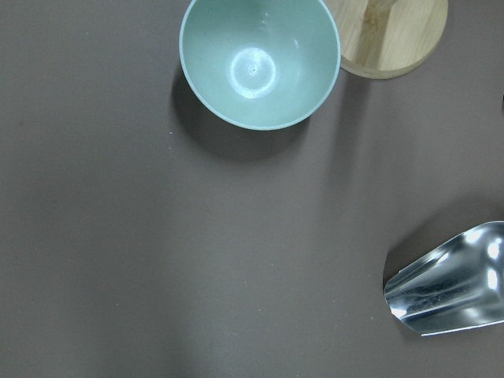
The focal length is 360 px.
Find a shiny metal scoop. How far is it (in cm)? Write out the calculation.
Pixel: (449, 291)
Edge pixels: (441, 245), (457, 330)
Size in pixels = sqrt((457 - 441)^2 + (330 - 245)^2) = 86 px
Actual size ≈ 8.6 cm
Depth = focal length * actual size / size in pixels = 360 * 8.6 / 86 = 36.0 cm
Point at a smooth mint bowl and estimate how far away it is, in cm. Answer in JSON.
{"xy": [260, 59], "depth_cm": 35.1}
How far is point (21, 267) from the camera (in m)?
0.324
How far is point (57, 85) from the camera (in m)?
0.332
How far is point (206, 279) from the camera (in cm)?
34.5
